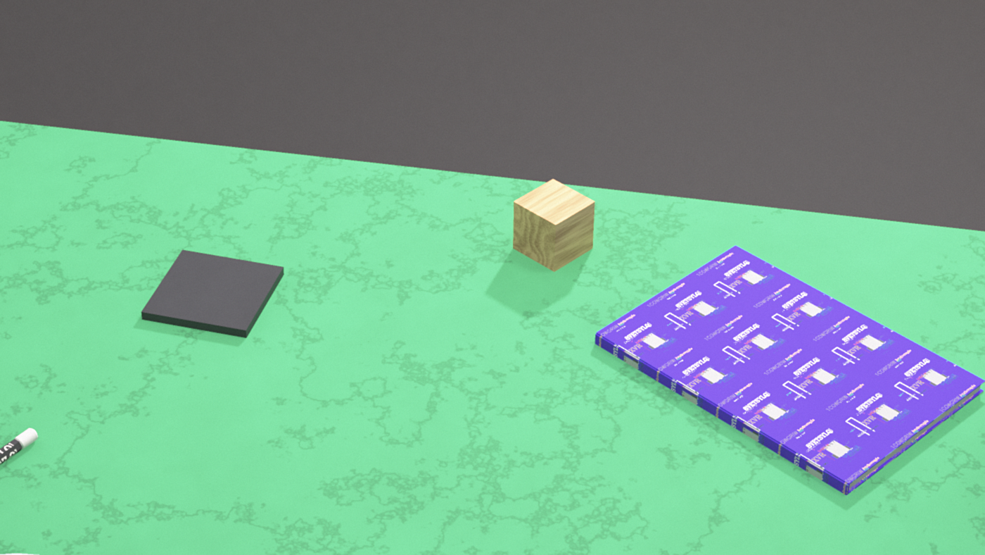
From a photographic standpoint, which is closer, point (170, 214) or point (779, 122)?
point (170, 214)

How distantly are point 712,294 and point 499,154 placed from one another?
4.468ft

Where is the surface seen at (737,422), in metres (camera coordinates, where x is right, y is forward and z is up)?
(0.157, 1.418, -0.092)

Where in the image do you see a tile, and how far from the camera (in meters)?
(213,294), 1.523 meters

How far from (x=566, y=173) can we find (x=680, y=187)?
147mm

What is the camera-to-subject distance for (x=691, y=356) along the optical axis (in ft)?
4.815

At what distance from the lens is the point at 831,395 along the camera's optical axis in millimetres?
1436

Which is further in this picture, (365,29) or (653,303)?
(365,29)

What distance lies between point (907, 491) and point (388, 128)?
162.3 cm

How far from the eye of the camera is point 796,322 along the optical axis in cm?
149.8

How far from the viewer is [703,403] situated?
1.435 m

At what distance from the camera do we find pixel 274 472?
1385 millimetres

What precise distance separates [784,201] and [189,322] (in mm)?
1413

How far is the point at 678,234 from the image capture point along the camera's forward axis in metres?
1.596

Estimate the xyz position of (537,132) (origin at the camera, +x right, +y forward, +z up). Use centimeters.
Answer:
(5.9, 291.2, 19.1)

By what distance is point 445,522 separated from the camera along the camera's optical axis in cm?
134.9

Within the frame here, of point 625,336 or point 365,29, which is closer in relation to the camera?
point 625,336

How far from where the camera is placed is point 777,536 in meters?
1.342
